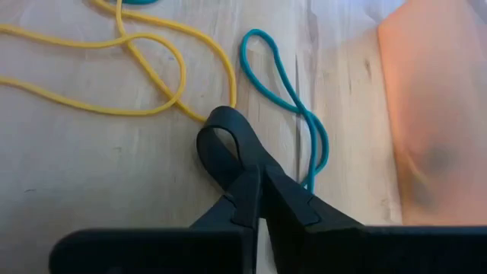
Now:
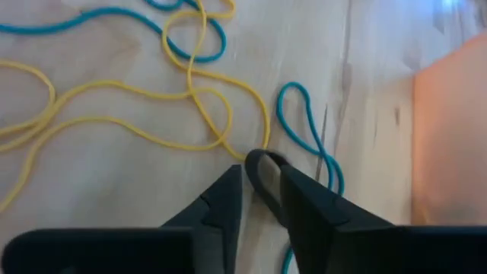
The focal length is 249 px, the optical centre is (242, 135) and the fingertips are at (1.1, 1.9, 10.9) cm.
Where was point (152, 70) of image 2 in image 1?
[64, 11]
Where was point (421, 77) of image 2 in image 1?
[385, 27]
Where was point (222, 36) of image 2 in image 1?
out of view
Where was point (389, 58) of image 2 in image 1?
[352, 7]
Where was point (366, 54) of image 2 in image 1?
[329, 3]
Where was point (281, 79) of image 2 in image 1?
[242, 26]
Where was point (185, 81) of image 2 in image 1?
[114, 25]
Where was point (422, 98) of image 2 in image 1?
[388, 50]
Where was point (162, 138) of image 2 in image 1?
[91, 104]
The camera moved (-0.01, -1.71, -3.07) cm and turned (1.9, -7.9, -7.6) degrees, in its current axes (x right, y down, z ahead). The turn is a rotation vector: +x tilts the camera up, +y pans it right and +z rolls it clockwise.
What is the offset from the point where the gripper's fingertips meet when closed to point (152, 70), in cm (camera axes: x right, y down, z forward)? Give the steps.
Same point in image 1: (64, 11)
Lens distortion: small
Without the rotation = (64, 11) rotated by (-1.9, 7.9, 7.6) degrees = (129, 12)
Disparity in y = 12 - 70 = -58 px
Pixels from centre = 12 - 135 = -123 px
Depth = (focal length × move down - pixels from centre × move ahead) / disparity = (249 × (-1.71) - (-123) × (-3.07)) / (-58) = (-425.79 - 377.61) / (-58) = -803.4 / (-58) = 13.9 cm
Right of the camera = (x - centre x) × depth / focal length = (152 - 242) × 13.9 / 249 = -5.0 cm
Down from the camera = (y - centre y) × depth / focal length = (70 - 135) × 13.9 / 249 = -3.6 cm
Offset = (right, down, depth) - fingertips = (-5.0, -3.6, 13.9) - (1.1, 1.9, 10.9) = (-6.1, -5.5, 3.0) cm
If I closed now, would that point be between the fingertips? no
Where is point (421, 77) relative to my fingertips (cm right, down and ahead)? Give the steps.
Same point in image 1: (385, 27)
Lens distortion: small
Without the rotation = (385, 27) rotated by (-1.9, 7.9, 7.6) degrees = (447, 50)
Disparity in y = 50 - 77 = -27 px
Pixels from centre = 50 - 135 = -85 px
Depth = (focal length × move down - pixels from centre × move ahead) / disparity = (249 × (-1.71) - (-85) × (-3.07)) / (-27) = (-425.79 - 260.95) / (-27) = -686.74 / (-27) = 25.4 cm
Right of the camera ≈ 18.6 cm
Down from the camera ≈ -6.0 cm
Offset = (right, down, depth) - fingertips = (18.6, -6.0, 25.4) - (1.1, 1.9, 10.9) = (17.5, -7.9, 14.5) cm
If I closed now, would that point be between the fingertips? no
